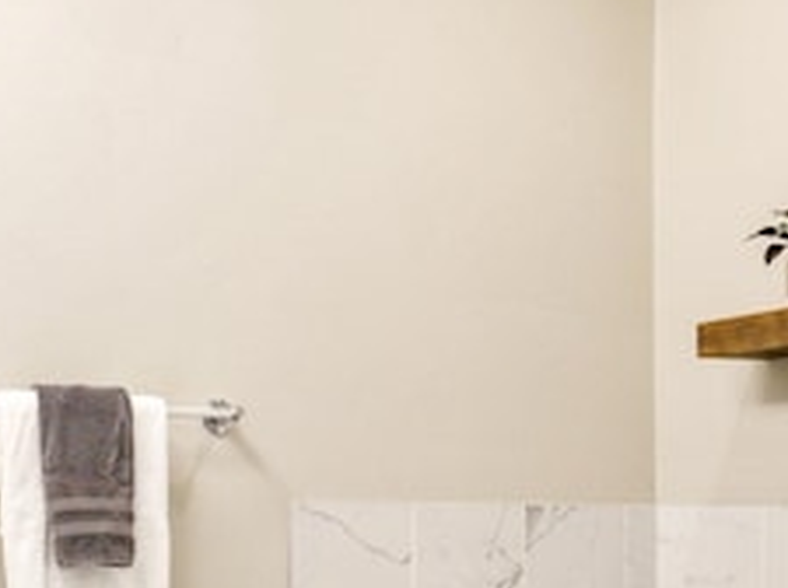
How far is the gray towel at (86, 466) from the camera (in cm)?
232.8
